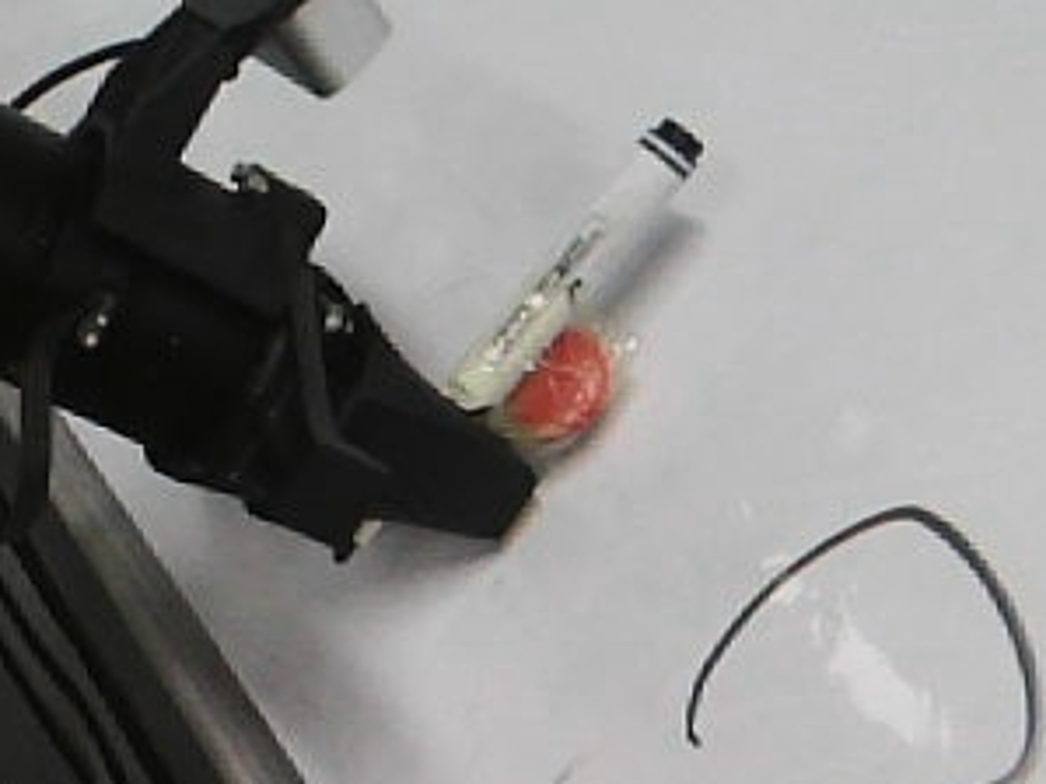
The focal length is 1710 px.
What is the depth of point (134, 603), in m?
0.543
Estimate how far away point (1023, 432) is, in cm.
36.0
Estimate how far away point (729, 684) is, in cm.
39.2
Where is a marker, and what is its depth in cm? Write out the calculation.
Location: (592, 260)
Opposite edges: (470, 410), (691, 134)
Size in pixels = √((691 − 470)² + (410 − 134)²) = 354 px
True size ≈ 8.9 cm
Distance from the camera = focal length × true size ÷ size in pixels = 1710 × 8.9 ÷ 354 = 43.0 cm
